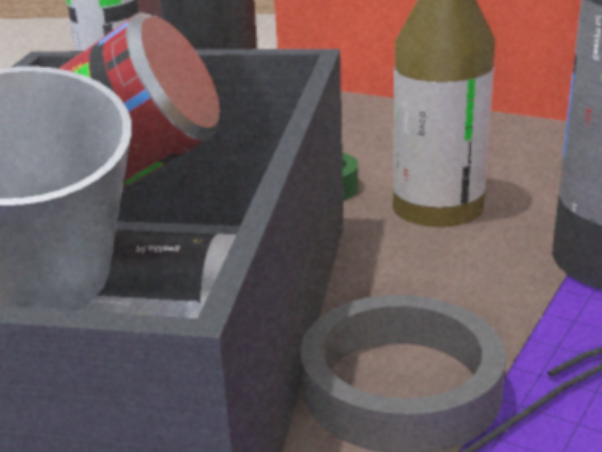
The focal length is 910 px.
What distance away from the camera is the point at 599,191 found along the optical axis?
1.661 ft

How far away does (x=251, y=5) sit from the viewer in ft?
2.385

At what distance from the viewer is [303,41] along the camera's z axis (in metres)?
1.200

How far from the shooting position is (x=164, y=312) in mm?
378

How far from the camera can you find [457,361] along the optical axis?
1.556ft

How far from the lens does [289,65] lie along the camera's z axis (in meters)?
0.551

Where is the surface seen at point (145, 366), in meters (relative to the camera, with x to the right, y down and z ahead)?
(-0.053, 0.047, 0.303)

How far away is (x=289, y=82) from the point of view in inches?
21.91

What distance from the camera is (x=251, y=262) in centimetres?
33.5

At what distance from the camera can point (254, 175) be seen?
59.0cm
